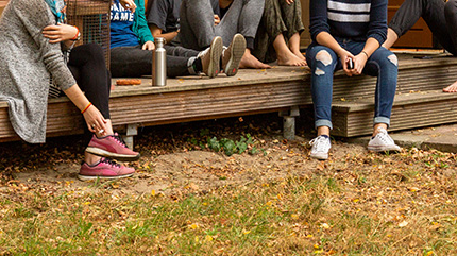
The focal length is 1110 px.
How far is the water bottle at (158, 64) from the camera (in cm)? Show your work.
Edges: (159, 37), (159, 86)
Real size ~ 27.0 cm
Size in pixels = 86 - 37 = 49 px
Depth = focal length * real size / size in pixels = 1110 * 27.0 / 49 = 611.6 cm
